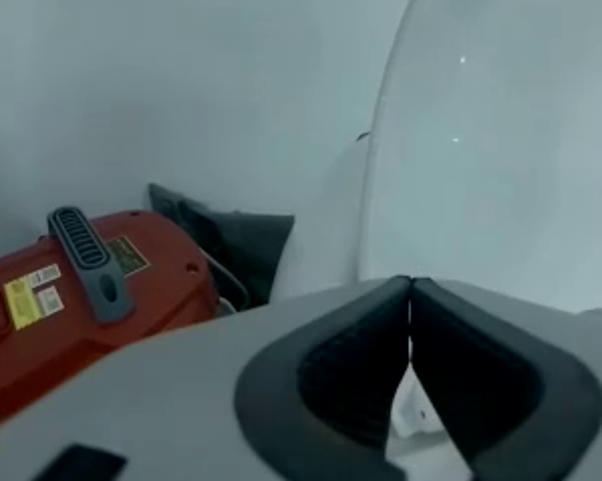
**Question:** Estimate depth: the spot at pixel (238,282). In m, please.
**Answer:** 0.459 metres

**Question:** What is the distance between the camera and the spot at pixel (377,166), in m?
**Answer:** 0.138 metres

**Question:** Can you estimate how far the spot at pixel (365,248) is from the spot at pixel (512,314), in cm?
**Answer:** 8.5 centimetres

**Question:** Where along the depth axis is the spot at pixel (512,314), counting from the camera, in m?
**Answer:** 0.074 metres

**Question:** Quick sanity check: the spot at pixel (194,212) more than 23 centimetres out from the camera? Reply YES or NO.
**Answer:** YES

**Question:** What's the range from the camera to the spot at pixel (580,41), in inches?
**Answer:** 5.4 inches

